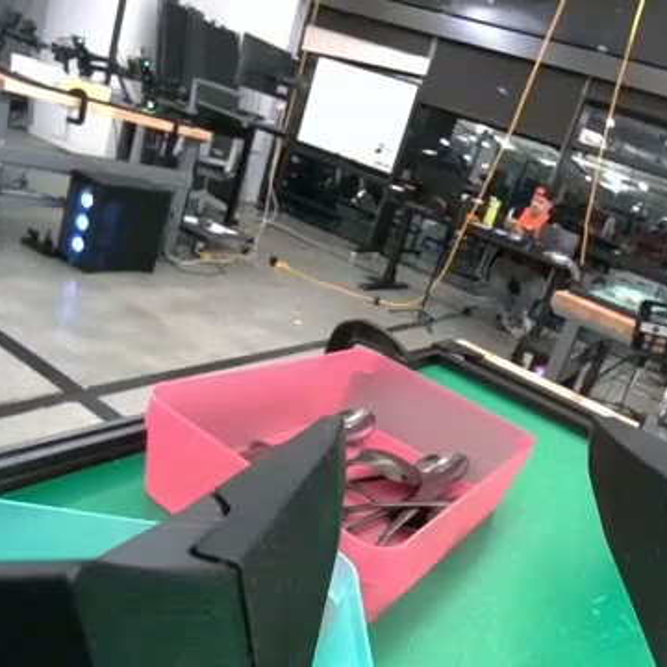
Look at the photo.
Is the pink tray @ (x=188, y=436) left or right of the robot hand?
Pretty sure it's left.
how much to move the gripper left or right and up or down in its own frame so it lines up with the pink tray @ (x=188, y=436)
It's 0.138 m to the left and 0.111 m down.
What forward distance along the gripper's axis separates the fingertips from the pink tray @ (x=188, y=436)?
The pink tray @ (x=188, y=436) is 0.201 m ahead.
